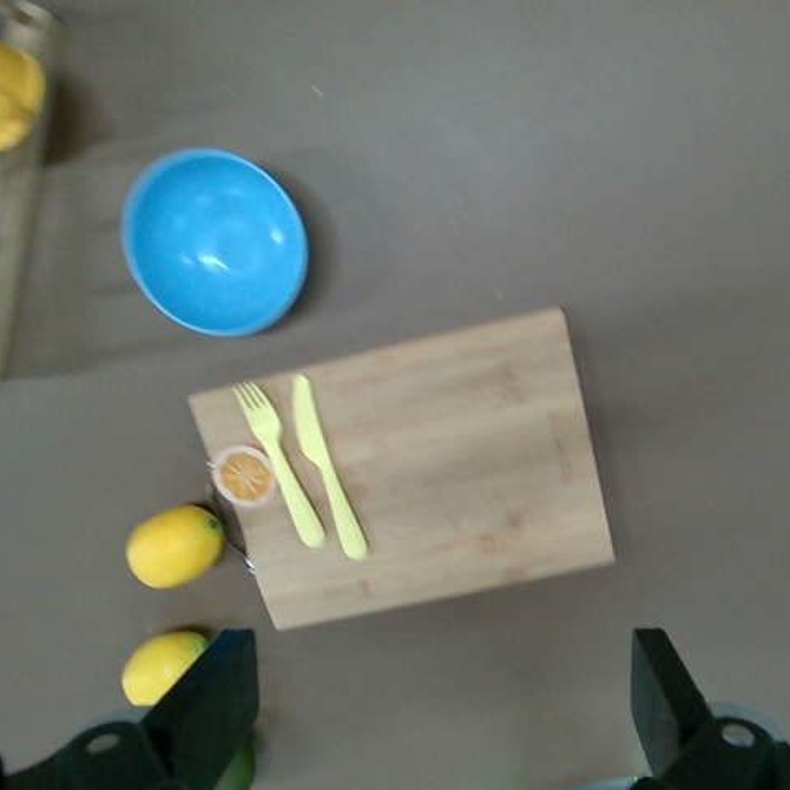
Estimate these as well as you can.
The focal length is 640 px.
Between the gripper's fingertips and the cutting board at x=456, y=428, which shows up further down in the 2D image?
the gripper's fingertips
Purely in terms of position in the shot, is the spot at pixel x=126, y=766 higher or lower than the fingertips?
lower
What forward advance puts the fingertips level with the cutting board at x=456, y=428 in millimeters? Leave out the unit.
391
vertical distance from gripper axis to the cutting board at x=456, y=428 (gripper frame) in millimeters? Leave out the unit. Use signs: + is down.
-5
